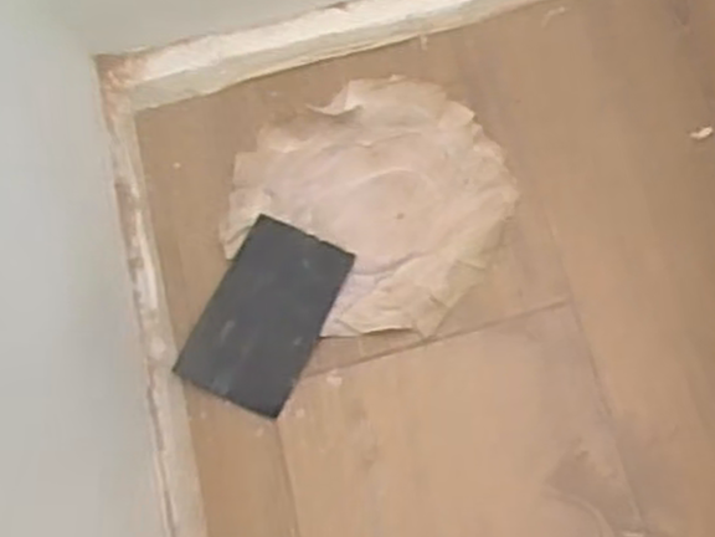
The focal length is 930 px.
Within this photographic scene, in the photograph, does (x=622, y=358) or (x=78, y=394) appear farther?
(x=622, y=358)

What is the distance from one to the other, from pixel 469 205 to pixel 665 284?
0.142 metres

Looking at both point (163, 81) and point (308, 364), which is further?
point (163, 81)

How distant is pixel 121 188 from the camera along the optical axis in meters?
0.661

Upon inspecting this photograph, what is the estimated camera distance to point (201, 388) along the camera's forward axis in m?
0.610

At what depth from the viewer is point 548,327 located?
1.953 feet

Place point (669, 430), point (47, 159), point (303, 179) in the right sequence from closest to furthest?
point (47, 159), point (669, 430), point (303, 179)

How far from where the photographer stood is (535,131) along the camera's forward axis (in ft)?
2.091

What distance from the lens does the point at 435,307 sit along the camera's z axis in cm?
60.3

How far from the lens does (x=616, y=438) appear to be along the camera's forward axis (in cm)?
56.9

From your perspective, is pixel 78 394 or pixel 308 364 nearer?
pixel 78 394

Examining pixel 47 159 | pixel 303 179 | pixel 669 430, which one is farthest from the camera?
pixel 303 179

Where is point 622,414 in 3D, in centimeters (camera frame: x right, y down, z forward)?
(16.8, 9.2, 57.3)

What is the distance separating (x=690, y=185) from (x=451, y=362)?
20.4cm

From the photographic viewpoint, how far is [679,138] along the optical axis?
0.620m

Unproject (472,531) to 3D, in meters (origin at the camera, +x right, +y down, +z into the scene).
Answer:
(0.071, 0.158, 0.565)

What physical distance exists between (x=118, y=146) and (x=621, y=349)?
1.221ft

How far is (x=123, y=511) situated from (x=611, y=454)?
0.283 metres

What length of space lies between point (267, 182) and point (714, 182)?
12.00 inches

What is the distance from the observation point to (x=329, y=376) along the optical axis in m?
0.603

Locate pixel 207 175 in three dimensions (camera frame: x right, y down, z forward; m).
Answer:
(-0.098, -0.064, 0.652)

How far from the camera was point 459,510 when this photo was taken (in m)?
0.570

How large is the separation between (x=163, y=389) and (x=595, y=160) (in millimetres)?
321
